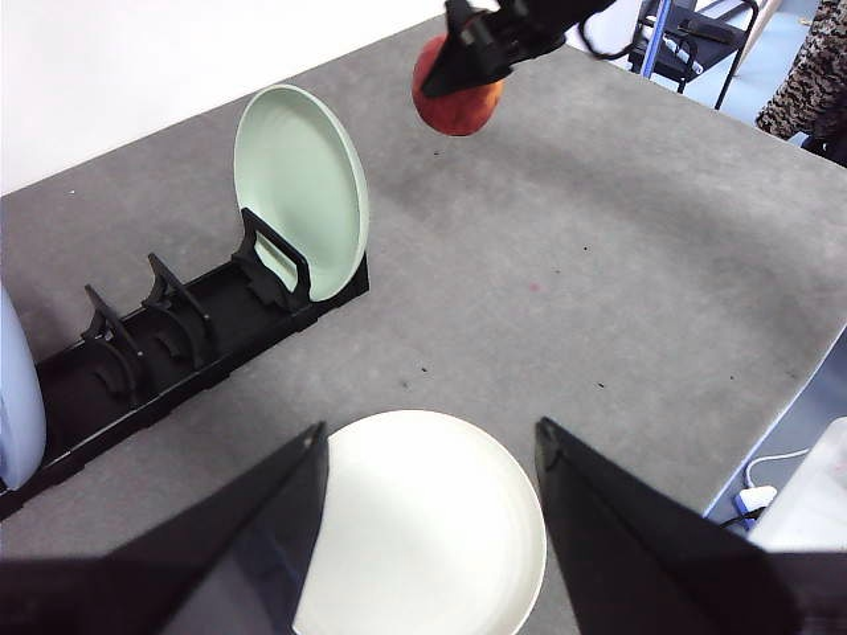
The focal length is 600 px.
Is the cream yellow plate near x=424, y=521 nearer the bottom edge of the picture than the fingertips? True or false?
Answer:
true
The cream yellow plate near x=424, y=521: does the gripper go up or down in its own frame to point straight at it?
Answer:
down
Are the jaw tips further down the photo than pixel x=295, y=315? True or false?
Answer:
true
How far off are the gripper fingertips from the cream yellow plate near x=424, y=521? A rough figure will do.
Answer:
about 36 cm
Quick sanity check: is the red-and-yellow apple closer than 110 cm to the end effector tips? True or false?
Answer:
true
